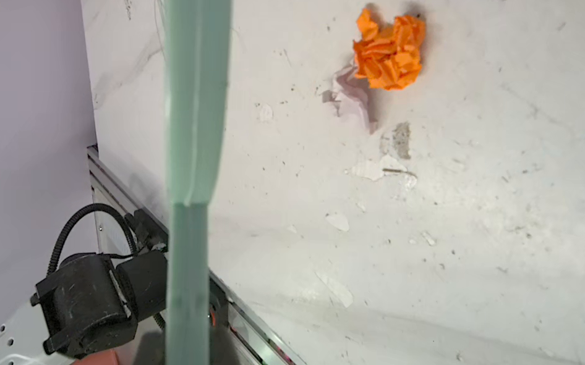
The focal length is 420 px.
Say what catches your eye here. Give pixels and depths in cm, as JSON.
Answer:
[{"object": "paper scraps", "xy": [388, 49], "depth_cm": 21.7}]

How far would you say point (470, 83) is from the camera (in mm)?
204

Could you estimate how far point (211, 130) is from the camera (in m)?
0.067

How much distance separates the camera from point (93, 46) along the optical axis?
53.7 cm

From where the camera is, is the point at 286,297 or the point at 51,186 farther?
the point at 51,186

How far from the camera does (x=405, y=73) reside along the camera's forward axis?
0.215m

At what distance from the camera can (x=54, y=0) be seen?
54.7 centimetres

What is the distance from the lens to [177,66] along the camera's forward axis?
2.44 inches

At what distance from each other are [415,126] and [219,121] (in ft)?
0.579

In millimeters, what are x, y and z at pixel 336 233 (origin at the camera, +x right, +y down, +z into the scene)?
(24, 28, 288)

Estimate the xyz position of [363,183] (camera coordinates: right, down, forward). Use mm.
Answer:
(37, -1, 261)

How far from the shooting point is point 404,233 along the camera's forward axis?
0.253 meters

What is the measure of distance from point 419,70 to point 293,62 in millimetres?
83

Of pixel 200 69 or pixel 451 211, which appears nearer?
pixel 200 69

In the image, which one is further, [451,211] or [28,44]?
[28,44]

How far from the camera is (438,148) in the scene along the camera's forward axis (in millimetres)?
224

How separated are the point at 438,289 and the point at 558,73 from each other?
0.373ft
